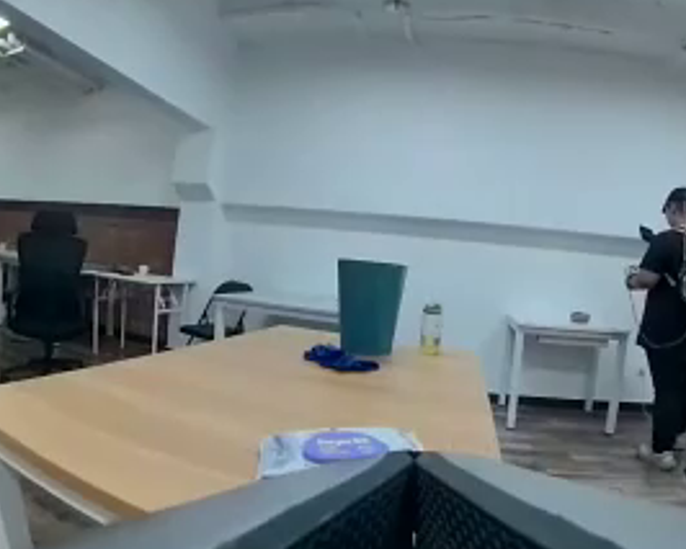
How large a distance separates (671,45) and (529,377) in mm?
2939

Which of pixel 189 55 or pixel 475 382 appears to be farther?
pixel 189 55

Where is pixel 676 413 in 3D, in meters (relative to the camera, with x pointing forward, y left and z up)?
(1.613, -1.814, -0.811)

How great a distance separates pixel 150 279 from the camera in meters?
3.276

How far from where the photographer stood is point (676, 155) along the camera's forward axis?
2.380 meters

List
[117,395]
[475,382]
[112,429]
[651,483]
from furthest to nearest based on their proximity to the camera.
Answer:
[651,483]
[475,382]
[117,395]
[112,429]

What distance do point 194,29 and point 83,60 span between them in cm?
106.4

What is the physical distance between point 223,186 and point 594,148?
3.233m

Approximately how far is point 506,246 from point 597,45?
189.1 centimetres

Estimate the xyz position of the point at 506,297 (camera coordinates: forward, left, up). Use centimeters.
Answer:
(286.1, -127.6, -19.0)

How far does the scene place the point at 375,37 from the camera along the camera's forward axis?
3115 millimetres

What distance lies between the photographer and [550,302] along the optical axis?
2755mm

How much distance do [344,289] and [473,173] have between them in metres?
2.154

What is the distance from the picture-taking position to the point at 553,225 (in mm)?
2704

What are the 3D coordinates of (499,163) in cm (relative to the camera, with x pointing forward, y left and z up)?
(282.3, -121.5, 88.5)

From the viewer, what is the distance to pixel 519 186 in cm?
277.7

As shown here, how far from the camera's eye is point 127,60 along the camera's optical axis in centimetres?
234.0

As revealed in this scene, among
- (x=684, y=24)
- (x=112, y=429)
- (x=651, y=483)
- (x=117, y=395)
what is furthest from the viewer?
(x=684, y=24)

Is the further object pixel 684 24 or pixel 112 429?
pixel 684 24

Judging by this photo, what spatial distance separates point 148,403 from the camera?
2.015ft

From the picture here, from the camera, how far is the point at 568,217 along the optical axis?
2666 millimetres

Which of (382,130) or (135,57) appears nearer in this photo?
(135,57)

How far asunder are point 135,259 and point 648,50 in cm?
511.6
